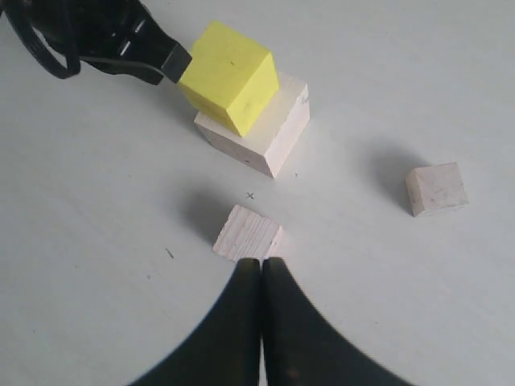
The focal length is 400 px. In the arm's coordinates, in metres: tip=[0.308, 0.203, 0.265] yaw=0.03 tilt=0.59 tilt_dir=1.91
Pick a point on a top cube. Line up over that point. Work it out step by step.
Top cube: pixel (229, 80)
Where the gripper would land: (307, 268)
Offset right in the picture ≈ -0.053 m
Offset up in the picture ≈ 0.143 m
Picture right, in the arm's axes = (cos(yaw), sin(yaw)) = (cos(0.03), sin(0.03)) = (1.000, 0.030)
Picture up, in the arm's axes = (-sin(yaw), cos(yaw)) = (-0.030, 1.000)
Move = offset right × picture right + offset up × picture up = -0.053 × (1.000, 0.030) + 0.143 × (-0.030, 1.000) = (-0.057, 0.141) m
New position = tip + move = (0.308, 0.203) + (-0.057, 0.141) = (0.251, 0.344) m
Length of the move = √((-0.057)² + 0.141²) = 0.152 m
Already lined up (within 0.02 m)? 0.152 ≥ 0.02, so no
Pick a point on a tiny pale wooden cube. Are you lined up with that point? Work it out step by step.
Tiny pale wooden cube: pixel (435, 186)
Where the gripper would land: (307, 268)
Offset right in the picture ≈ 0.117 m
Offset up in the picture ≈ 0.076 m
Picture right, in the arm's axes = (cos(yaw), sin(yaw)) = (cos(0.03), sin(0.03)) = (1.000, 0.030)
Picture up, in the arm's axes = (-sin(yaw), cos(yaw)) = (-0.030, 1.000)
Move = offset right × picture right + offset up × picture up = 0.117 × (1.000, 0.030) + 0.076 × (-0.030, 1.000) = (0.115, 0.080) m
New position = tip + move = (0.308, 0.203) + (0.115, 0.080) = (0.423, 0.283) m
Length of the move = √(0.115² + 0.080²) = 0.140 m
Lined up (within 0.02 m)? 0.140 ≥ 0.02, so no
